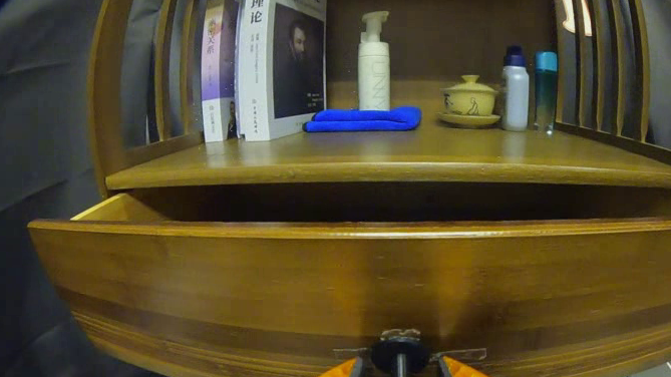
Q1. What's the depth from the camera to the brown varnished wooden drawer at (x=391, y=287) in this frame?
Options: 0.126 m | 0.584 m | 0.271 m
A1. 0.126 m

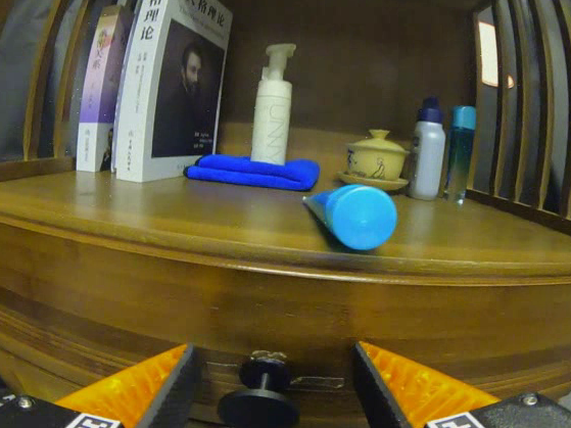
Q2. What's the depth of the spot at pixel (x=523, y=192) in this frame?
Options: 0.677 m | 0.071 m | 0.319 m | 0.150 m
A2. 0.319 m

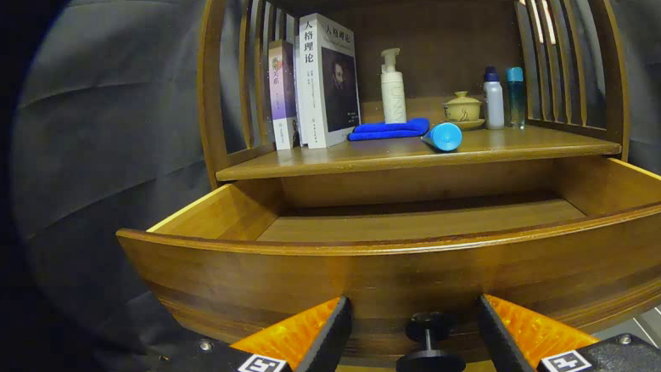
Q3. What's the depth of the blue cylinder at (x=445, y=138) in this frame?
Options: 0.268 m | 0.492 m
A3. 0.268 m

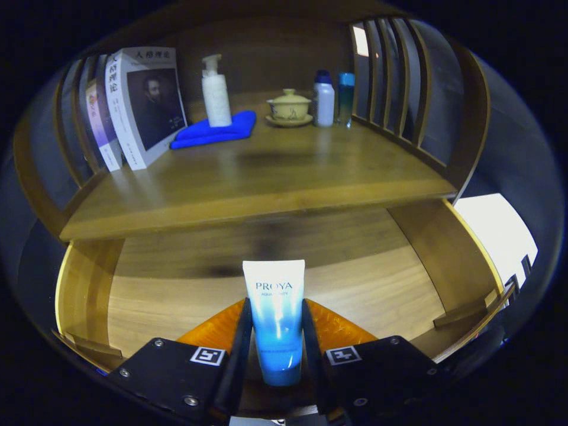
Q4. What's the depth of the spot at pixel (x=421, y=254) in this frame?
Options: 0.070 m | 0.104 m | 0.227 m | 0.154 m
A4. 0.227 m

